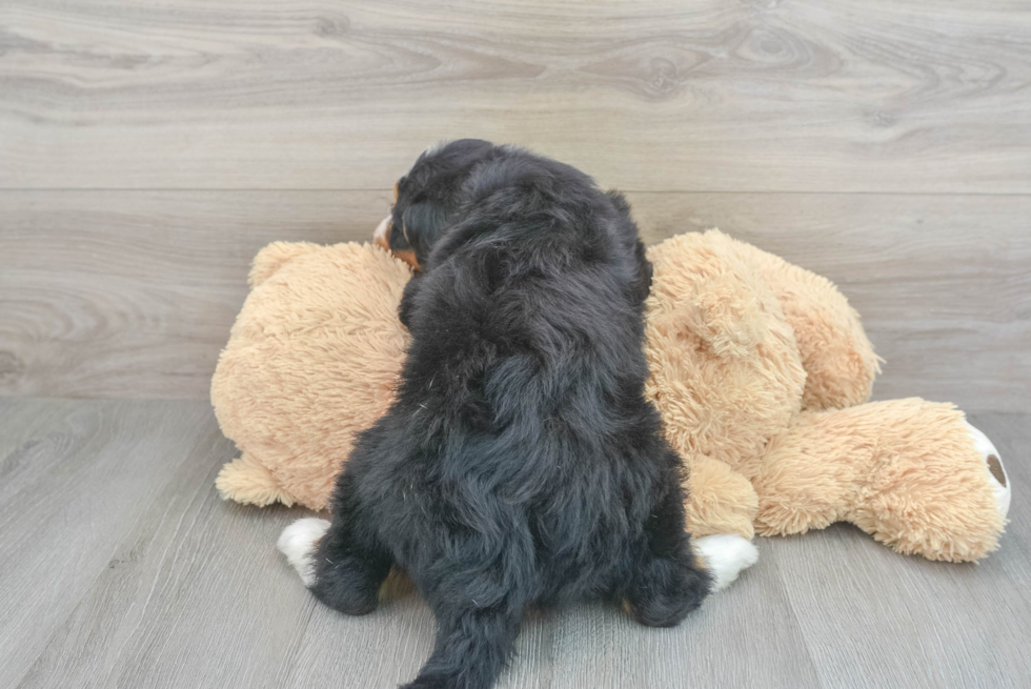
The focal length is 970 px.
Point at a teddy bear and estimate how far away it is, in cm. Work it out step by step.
Position in the image: (704, 382)
Opposite edges: (230, 344), (994, 451)
Size in the image = sqrt((994 - 230)^2 + (451 - 344)^2) = 771 px
Physical size: about 68.0 cm
Distance = focal length * physical size / size in the image = 970 * 68.0 / 771 = 85.6 cm
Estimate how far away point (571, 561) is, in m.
0.710
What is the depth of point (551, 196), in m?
0.771
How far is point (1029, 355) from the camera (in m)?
1.042
